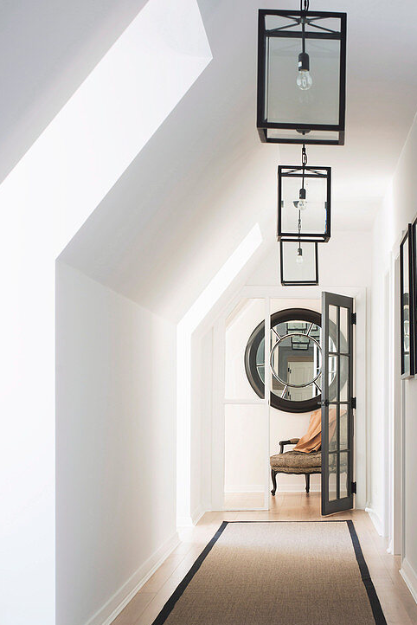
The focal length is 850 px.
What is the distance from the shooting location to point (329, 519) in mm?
7146

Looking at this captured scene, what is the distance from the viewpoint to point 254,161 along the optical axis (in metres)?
5.28

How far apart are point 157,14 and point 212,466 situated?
532cm

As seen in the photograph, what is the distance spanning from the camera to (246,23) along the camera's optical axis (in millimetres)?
3588

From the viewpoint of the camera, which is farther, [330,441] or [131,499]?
[330,441]

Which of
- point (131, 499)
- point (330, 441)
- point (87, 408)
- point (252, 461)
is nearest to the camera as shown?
point (87, 408)

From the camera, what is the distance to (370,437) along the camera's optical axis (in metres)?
7.79

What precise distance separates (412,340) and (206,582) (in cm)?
182

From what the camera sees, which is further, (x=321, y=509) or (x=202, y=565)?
(x=321, y=509)

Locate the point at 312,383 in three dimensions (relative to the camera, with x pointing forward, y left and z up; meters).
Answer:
(9.67, -1.19, -0.81)

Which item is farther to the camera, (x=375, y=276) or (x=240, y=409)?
(x=240, y=409)

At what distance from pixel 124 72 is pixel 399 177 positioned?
2.66m

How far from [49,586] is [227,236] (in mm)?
3354

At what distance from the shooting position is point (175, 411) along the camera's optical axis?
6417 millimetres

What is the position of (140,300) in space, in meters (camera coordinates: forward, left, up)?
(5.01, 0.39, 0.07)

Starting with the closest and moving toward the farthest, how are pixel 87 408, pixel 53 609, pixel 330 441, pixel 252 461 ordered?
pixel 53 609 → pixel 87 408 → pixel 330 441 → pixel 252 461

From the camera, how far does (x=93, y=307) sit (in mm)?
3920

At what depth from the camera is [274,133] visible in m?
2.87

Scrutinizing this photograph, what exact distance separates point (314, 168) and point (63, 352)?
1.58 meters

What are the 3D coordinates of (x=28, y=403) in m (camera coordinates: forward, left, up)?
(3.33, 0.70, -0.36)

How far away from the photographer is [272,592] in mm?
4535

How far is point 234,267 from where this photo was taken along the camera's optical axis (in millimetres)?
7476

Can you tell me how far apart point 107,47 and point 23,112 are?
45 cm
